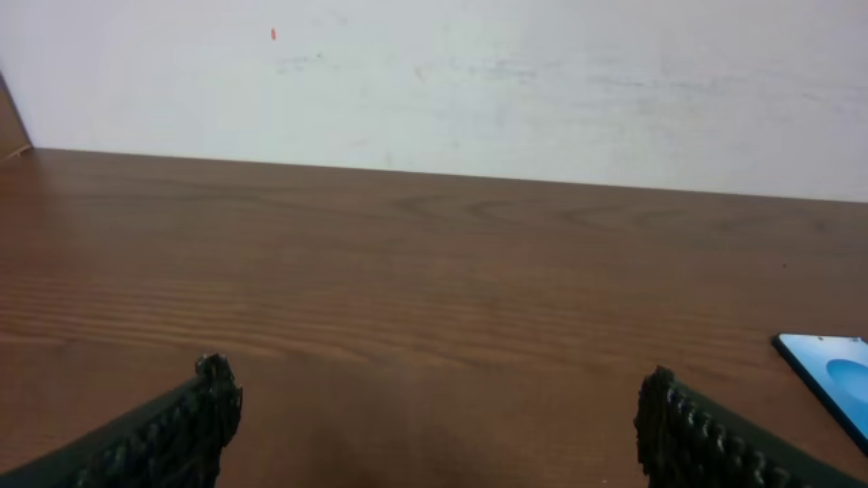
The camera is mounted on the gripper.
TCP advance needed to reach the phone at pixel column 827, row 358 = 199mm
the phone at pixel column 827, row 358 lateral offset from jaws = Right by 308mm
